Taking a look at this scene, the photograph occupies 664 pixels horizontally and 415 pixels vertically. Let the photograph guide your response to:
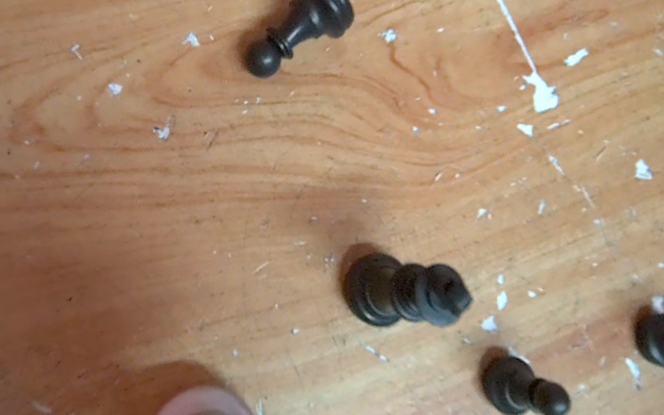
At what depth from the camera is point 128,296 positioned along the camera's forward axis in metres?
0.135

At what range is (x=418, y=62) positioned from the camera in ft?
0.577

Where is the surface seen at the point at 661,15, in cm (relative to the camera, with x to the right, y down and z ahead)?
(12.0, -6.8, 21.5)

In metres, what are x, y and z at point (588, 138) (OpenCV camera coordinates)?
(0.085, -0.023, 0.196)

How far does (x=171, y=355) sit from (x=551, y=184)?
0.132m

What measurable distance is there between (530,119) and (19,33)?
16.3 cm

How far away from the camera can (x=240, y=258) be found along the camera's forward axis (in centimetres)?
14.8

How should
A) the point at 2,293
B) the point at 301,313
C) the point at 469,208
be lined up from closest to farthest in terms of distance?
1. the point at 2,293
2. the point at 301,313
3. the point at 469,208

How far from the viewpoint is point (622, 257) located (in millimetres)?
194

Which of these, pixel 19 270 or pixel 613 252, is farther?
pixel 613 252

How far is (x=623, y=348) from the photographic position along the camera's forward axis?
190 millimetres

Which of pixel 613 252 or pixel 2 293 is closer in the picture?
pixel 2 293

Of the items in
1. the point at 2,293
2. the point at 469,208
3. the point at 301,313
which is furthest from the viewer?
the point at 469,208

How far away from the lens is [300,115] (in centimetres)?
15.9

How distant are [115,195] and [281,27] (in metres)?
0.066

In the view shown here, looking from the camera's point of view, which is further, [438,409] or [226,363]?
[438,409]

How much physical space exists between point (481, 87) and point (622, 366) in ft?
0.309

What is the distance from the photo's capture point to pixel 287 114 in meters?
0.158

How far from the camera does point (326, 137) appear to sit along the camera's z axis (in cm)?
16.1

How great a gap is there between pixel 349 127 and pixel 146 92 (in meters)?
0.062

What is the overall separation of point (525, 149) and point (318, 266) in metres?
0.081

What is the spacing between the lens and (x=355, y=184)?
0.535 ft

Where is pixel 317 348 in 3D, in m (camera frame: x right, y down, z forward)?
(-0.005, 0.037, 0.153)
